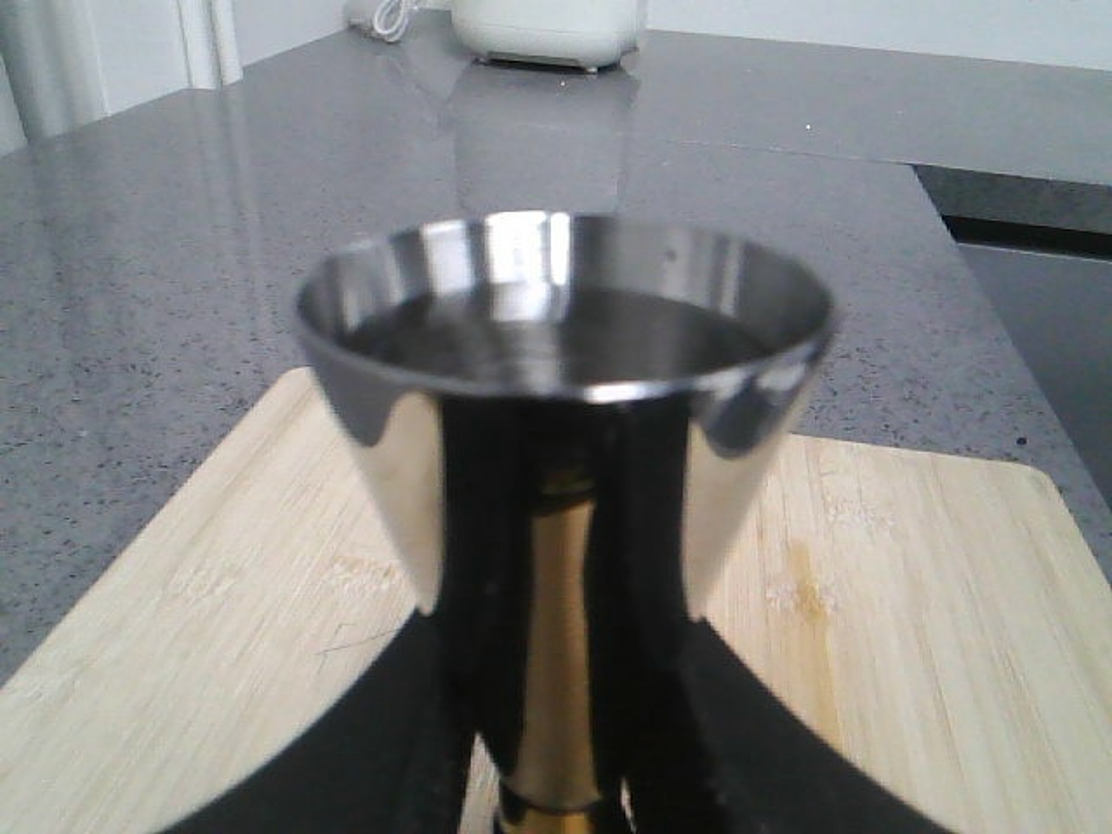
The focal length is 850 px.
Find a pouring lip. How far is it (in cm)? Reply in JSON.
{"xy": [805, 351], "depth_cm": 6.5}
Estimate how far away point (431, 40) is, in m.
1.05
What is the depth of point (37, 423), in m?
0.32
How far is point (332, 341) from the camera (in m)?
0.08
